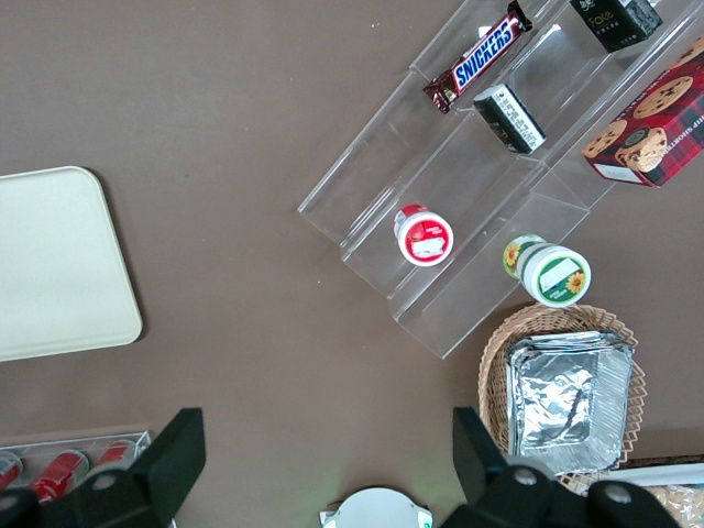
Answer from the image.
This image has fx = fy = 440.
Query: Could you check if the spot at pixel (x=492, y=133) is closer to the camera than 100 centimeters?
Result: yes
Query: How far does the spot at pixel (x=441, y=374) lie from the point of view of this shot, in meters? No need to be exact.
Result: 0.68 meters
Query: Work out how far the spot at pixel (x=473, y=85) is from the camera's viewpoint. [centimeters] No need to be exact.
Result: 53 centimeters
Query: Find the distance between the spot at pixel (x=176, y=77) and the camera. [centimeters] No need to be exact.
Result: 54 centimeters
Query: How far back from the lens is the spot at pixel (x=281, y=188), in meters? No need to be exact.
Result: 0.59 meters
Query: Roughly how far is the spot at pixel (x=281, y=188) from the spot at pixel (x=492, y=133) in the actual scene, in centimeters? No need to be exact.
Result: 29 centimeters
